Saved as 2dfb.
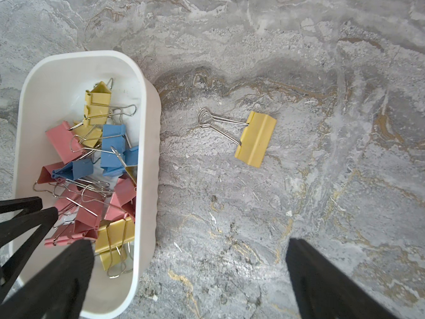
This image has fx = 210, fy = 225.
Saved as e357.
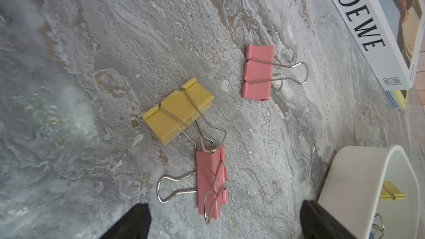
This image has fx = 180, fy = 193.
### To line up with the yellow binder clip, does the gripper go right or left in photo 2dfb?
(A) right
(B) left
(A) right

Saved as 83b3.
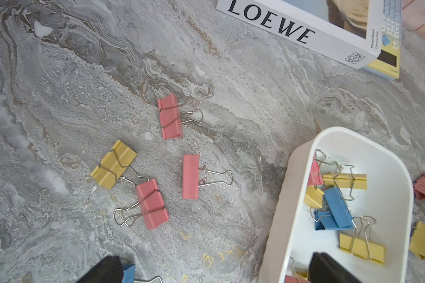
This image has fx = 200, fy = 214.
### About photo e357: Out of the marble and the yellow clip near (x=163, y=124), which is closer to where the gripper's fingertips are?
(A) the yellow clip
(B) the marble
(A) the yellow clip

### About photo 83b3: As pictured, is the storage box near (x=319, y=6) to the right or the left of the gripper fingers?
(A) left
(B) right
(B) right

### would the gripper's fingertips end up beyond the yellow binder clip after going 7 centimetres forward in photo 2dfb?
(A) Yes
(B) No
(B) No

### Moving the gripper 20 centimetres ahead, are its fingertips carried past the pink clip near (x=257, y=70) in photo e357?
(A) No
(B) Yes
(B) Yes

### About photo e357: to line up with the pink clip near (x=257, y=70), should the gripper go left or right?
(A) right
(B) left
(A) right

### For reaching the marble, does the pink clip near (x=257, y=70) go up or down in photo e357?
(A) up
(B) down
(A) up

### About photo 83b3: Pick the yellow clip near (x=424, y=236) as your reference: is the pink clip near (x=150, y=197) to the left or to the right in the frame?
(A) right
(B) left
(B) left

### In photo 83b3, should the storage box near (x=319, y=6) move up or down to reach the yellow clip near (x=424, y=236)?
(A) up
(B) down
(B) down

